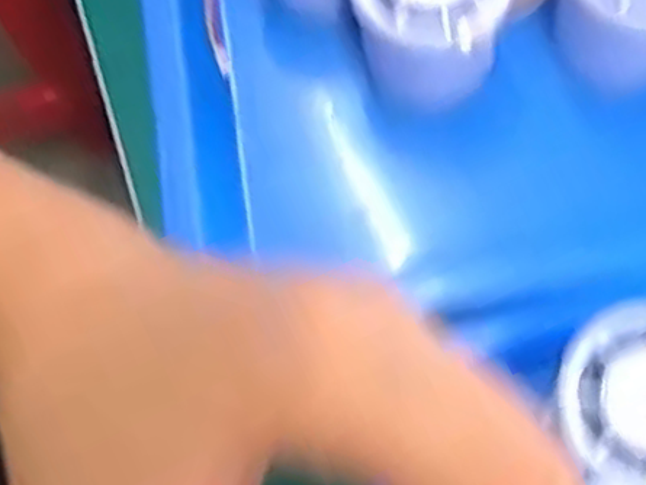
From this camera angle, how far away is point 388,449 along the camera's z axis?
162 millimetres

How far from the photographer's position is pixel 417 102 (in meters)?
0.380

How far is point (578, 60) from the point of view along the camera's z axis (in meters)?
0.368

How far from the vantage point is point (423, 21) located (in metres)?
0.330

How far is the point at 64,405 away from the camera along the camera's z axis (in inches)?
7.77

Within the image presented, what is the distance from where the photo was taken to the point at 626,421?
0.278 meters

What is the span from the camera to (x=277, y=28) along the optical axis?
394 mm

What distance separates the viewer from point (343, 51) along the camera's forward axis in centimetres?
40.7
